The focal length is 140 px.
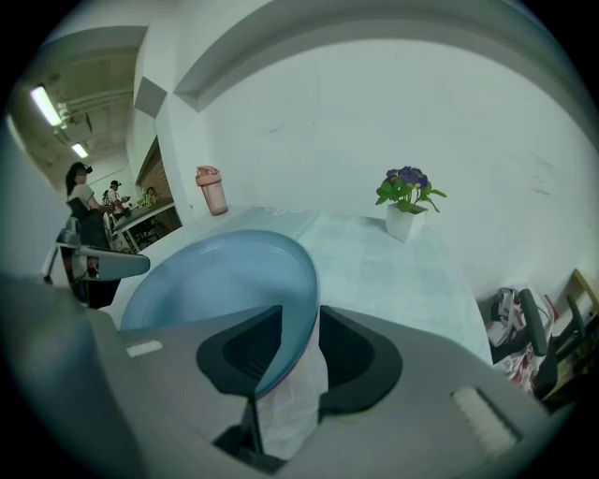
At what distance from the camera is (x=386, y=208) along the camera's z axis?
423mm

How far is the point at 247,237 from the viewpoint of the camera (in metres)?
0.201

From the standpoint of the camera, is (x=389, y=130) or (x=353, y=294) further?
(x=389, y=130)

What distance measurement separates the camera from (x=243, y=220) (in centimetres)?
42.0

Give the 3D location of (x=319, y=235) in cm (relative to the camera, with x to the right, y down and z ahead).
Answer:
(3.9, -0.2, 30.8)

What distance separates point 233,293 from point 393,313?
8.01 inches

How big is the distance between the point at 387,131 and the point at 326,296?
46.4 cm

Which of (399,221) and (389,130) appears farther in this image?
(389,130)

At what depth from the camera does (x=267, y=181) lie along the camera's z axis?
606mm

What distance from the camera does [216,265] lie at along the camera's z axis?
0.640 ft

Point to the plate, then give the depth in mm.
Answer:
[216, 276], 185 mm

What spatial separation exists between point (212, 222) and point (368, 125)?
586mm

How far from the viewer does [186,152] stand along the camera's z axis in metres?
0.608

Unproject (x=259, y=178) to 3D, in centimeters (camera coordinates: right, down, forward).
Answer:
(-19.8, -27.1, 61.5)

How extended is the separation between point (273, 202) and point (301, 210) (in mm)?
257

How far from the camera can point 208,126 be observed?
1.972 feet

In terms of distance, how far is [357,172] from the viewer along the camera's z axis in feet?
1.375

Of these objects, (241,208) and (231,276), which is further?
(241,208)
